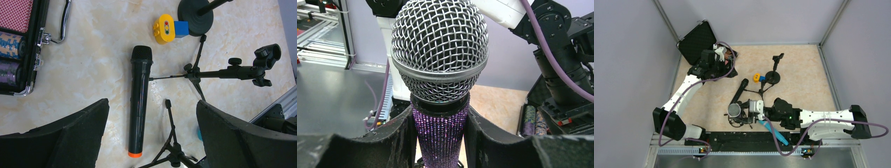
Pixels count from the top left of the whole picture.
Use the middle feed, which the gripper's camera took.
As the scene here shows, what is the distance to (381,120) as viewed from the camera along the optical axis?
0.48 metres

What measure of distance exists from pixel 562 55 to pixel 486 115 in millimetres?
411

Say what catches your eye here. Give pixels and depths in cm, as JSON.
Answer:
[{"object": "glittery purple mic", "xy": [439, 56], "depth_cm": 6.6}]

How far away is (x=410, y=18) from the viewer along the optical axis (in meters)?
0.07

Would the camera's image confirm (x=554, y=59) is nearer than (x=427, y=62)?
No

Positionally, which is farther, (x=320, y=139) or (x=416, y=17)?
(x=416, y=17)

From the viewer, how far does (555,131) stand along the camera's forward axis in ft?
0.93

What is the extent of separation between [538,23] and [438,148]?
0.694 ft

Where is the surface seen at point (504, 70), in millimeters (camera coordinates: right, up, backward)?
(304, 73, -779)

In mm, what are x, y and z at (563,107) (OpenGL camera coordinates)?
(207, -39, -262)

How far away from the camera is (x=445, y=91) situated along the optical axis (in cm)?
7.7

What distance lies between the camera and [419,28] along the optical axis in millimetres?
65

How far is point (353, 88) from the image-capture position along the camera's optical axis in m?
0.56

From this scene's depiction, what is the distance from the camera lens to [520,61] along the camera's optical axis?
747mm

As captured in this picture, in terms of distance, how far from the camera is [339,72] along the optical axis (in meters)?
0.60

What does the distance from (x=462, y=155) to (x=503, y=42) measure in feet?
1.65

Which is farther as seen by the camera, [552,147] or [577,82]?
[577,82]

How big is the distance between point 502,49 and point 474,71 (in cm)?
68.8
